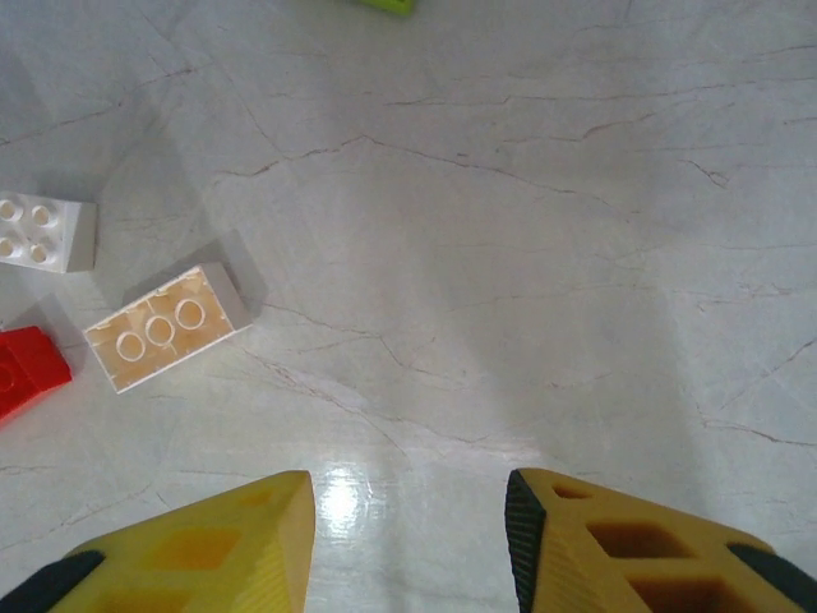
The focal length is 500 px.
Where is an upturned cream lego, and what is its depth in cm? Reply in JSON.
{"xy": [167, 326], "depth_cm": 21.3}
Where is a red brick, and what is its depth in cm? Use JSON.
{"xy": [26, 370], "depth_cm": 22.3}
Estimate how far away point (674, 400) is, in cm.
21.2
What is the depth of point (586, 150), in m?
0.202
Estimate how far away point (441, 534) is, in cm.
23.5
